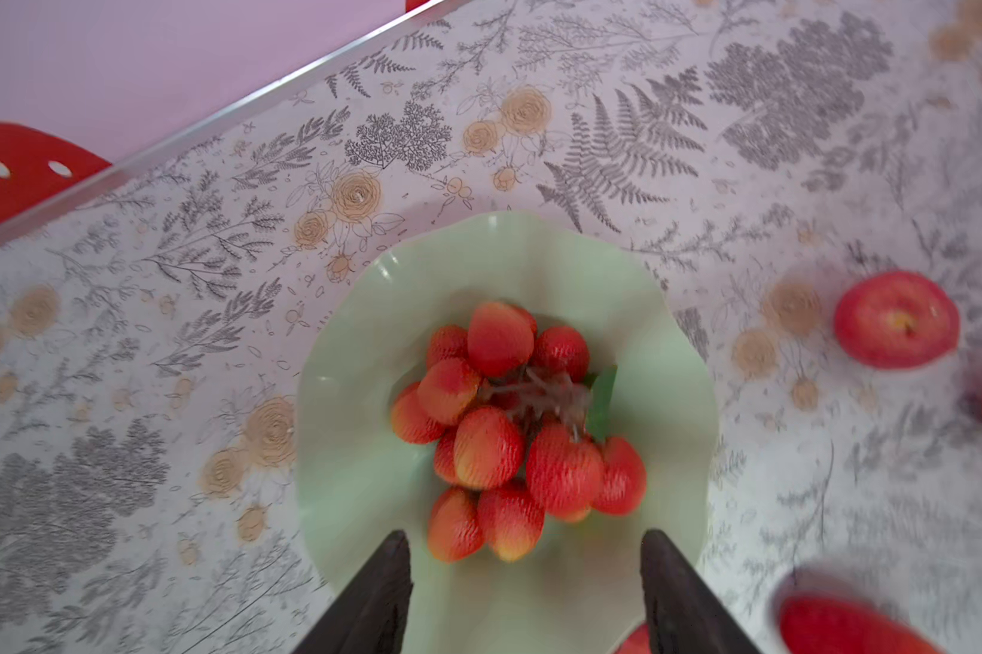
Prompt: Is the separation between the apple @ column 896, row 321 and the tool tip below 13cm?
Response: No.

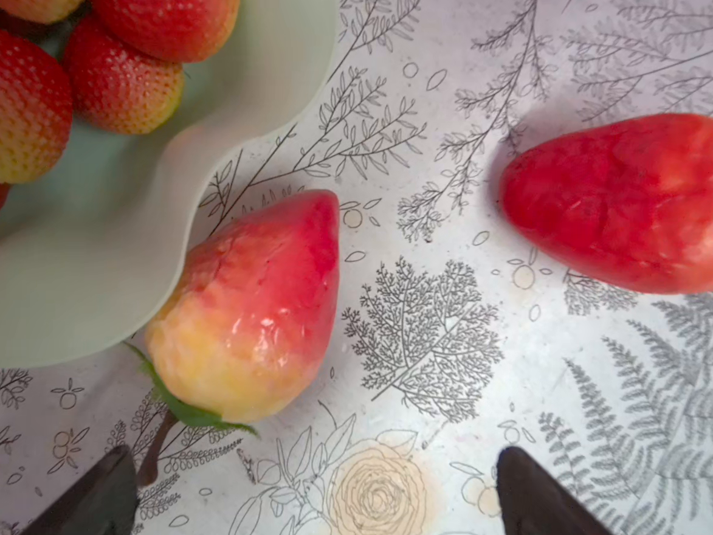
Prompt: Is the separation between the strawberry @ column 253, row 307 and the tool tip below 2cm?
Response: No.

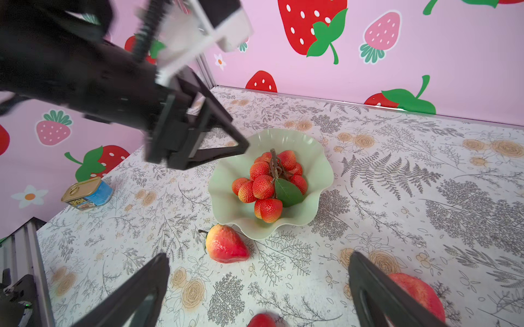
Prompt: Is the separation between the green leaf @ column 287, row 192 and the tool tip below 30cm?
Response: Yes.

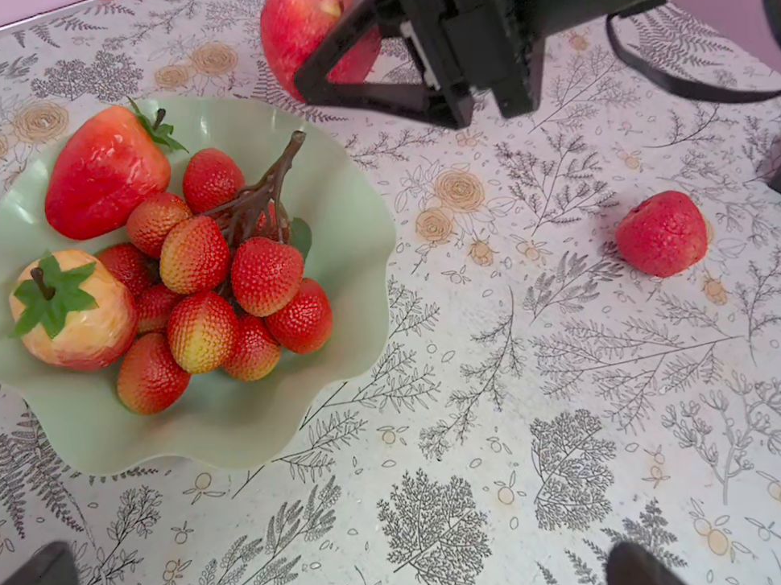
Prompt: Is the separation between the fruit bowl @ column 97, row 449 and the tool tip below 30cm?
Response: Yes.

